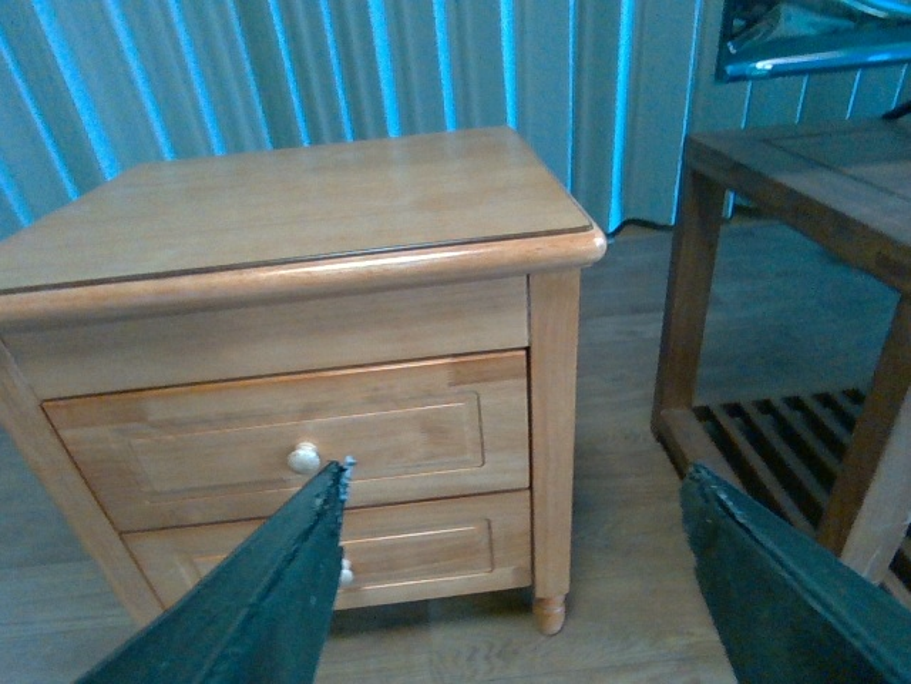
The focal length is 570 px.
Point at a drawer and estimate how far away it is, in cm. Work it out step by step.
Location: (194, 455)
Opposite edges: (78, 467), (527, 419)
Apparent size = sqrt((527 - 78)^2 + (467 - 419)^2) = 452 px
Actual size ≈ 37.0 cm
Distance = focal length * actual size / apparent size = 570 * 37.0 / 452 = 46.7 cm
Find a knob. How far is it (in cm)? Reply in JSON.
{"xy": [305, 456], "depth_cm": 44.8}
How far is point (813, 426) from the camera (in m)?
0.823
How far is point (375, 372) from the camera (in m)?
0.430
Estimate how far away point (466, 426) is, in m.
0.464
